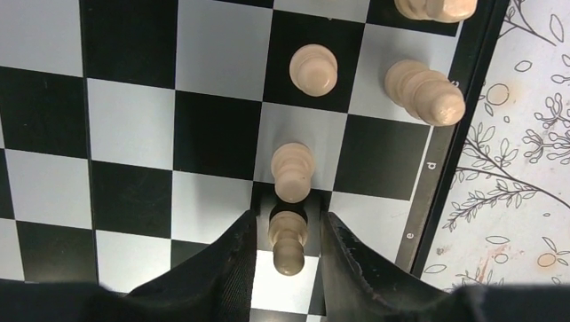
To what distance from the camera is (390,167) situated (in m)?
0.148

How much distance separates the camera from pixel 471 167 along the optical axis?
0.542 feet

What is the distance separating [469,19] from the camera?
5.09 inches

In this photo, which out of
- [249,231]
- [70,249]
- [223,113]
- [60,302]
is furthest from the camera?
[70,249]

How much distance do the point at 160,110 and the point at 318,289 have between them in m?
0.101

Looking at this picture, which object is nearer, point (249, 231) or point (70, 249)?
point (249, 231)

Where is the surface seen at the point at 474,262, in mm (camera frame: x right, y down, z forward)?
(92, 49, 182)

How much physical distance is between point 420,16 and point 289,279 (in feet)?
0.378

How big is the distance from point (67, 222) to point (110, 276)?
1.19 inches

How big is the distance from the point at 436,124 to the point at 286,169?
49 mm

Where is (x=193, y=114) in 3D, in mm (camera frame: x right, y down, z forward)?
(-33, -17, 141)

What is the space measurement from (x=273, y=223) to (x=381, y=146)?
0.051 m

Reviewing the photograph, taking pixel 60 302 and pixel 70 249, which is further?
pixel 70 249

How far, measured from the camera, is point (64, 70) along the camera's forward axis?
13.6cm

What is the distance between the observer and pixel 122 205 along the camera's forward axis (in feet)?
0.508

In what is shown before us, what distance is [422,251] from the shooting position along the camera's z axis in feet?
0.528

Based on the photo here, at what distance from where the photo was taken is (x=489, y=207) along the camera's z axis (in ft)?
0.563

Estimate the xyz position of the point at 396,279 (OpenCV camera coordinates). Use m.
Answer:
(0.023, 0.025, 0.079)

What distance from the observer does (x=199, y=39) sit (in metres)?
0.132

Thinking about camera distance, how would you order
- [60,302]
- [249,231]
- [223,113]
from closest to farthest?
[60,302] → [249,231] → [223,113]

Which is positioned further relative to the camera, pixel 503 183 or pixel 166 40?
pixel 503 183

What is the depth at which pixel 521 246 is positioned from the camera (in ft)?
0.586

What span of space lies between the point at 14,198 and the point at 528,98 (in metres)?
0.212
